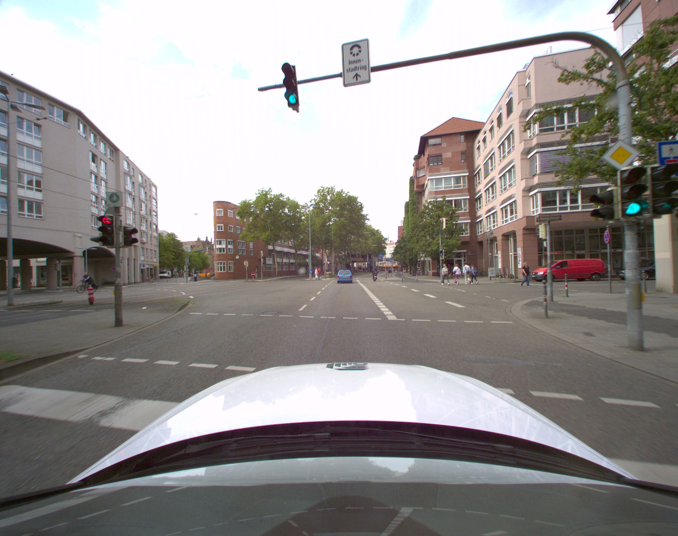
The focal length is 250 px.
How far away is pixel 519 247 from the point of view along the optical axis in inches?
990

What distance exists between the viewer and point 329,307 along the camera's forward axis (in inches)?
377

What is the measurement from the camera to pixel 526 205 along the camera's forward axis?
24065mm

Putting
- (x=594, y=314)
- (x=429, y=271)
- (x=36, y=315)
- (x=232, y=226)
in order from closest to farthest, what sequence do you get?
1. (x=594, y=314)
2. (x=36, y=315)
3. (x=429, y=271)
4. (x=232, y=226)

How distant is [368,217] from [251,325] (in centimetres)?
5123

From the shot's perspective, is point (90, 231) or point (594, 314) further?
point (90, 231)

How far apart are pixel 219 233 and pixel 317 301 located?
53.1 meters

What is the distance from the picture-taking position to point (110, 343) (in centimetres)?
538

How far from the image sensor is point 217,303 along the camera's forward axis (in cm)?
1135

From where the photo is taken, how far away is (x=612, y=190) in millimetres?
4541

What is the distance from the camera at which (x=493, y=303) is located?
991 centimetres

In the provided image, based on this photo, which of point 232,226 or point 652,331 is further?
point 232,226

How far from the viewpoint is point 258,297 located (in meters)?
13.5

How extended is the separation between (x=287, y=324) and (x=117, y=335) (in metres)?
3.92

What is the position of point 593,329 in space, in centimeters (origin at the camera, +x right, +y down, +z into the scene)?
(568, 141, 577)

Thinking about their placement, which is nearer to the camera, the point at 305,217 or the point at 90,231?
the point at 90,231

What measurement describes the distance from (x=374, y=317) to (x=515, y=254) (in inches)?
1079

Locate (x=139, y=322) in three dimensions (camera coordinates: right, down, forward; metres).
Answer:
(-5.96, 1.62, 7.41)

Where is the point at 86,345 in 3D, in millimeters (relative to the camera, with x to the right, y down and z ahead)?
(-5256, 1588, 5189)

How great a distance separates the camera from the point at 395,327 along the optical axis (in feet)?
21.0

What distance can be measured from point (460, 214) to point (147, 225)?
56876mm

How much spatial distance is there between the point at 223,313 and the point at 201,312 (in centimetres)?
93

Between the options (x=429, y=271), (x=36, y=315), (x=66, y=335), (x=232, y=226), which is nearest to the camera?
(x=66, y=335)
